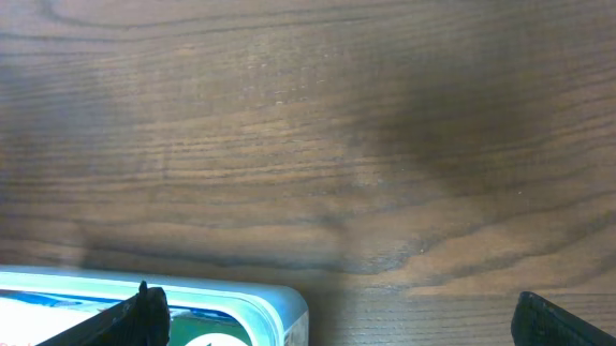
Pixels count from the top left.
For alignment with the container at pixel [222, 342], how much vertical motion in the tool frame does the gripper need?
[A] up by 7.0 centimeters
[B] down by 7.0 centimeters
[B]
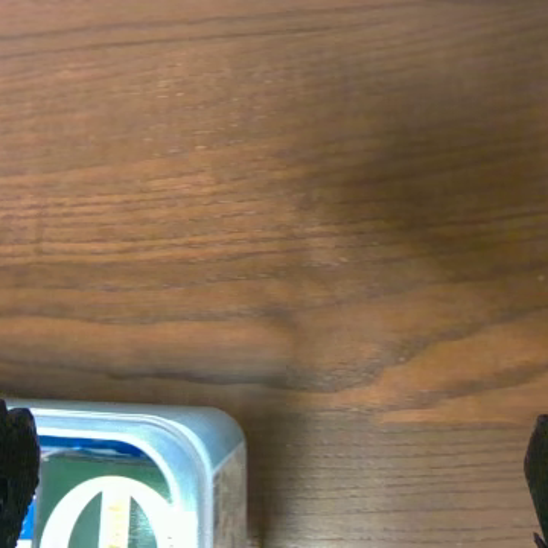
For alignment with the container at pixel [180, 454], how much vertical motion in the tool frame does the gripper need?
[A] down by 3.7 centimeters
[B] up by 3.7 centimeters
[A]
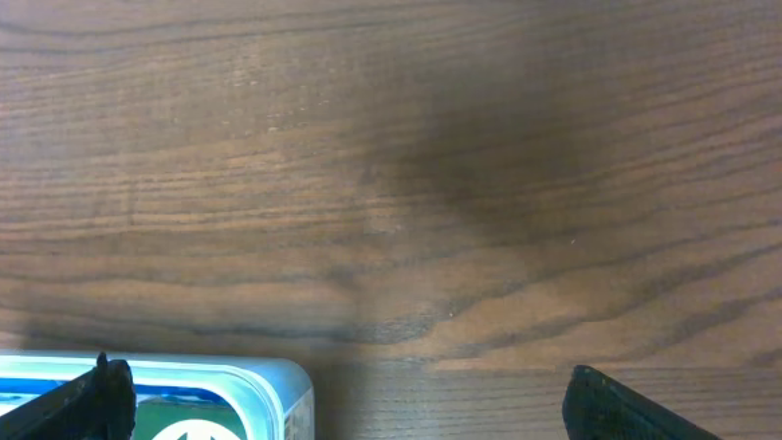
For alignment with the container at pixel [259, 436], how much vertical motion in the tool frame does the gripper need?
[A] down by 6.3 centimeters
[B] up by 6.3 centimeters
[A]
